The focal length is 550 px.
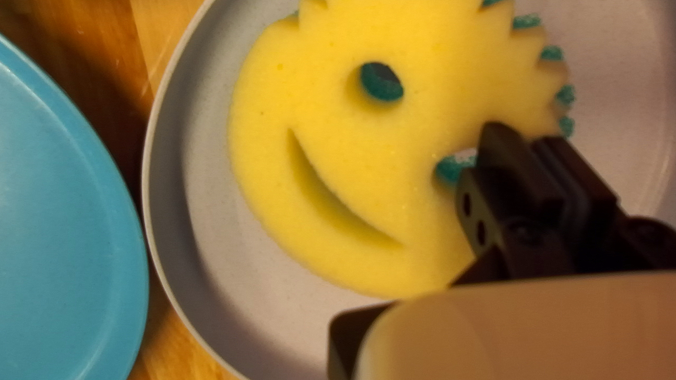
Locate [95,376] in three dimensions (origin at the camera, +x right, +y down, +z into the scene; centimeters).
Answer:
(-11.0, 8.4, 24.5)

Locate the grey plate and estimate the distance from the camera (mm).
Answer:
(632, 52), 249 mm

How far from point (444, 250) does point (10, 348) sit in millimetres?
201

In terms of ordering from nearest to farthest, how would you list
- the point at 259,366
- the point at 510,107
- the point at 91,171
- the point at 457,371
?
the point at 457,371 → the point at 510,107 → the point at 91,171 → the point at 259,366

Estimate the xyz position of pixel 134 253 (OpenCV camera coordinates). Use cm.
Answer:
(-8.1, 2.6, 21.6)

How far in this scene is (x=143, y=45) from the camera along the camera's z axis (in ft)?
0.668

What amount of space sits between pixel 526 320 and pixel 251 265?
0.615 feet

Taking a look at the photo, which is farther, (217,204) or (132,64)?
(217,204)

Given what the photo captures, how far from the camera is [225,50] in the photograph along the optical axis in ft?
0.681

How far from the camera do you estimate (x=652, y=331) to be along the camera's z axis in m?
0.075

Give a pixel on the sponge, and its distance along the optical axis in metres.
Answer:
(382, 167), 0.160 metres

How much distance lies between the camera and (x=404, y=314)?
0.078m

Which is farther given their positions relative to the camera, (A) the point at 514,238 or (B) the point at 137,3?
(B) the point at 137,3

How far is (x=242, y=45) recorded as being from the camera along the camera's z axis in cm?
20.9

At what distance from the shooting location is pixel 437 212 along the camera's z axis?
163mm

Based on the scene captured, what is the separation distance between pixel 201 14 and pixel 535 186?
11.9cm

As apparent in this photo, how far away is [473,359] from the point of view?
0.071 metres

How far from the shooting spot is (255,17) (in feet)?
0.673

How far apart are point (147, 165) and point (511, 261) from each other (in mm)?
138
